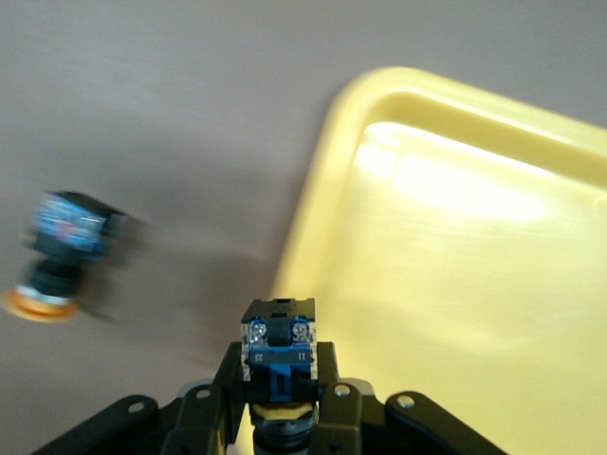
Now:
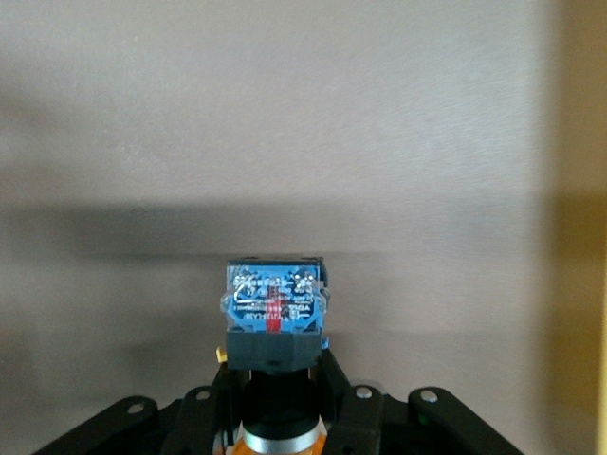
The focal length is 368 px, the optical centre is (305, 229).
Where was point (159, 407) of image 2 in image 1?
on the gripper
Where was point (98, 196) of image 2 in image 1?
out of view
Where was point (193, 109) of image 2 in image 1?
[64, 98]
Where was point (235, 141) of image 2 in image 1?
[87, 132]
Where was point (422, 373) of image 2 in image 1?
[169, 336]
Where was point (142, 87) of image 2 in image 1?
[32, 68]
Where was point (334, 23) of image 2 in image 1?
[178, 76]
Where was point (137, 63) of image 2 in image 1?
[33, 49]
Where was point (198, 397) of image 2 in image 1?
on the gripper
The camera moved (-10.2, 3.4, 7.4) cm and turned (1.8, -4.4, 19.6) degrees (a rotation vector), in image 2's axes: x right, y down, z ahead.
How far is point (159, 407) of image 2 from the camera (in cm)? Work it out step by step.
Match in image 1: it moves with the camera, so can't triangulate
Estimated depth ≈ 19.7 cm
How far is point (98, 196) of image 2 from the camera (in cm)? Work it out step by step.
Match in image 1: out of view, so can't triangulate
Estimated depth ≈ 18.4 cm
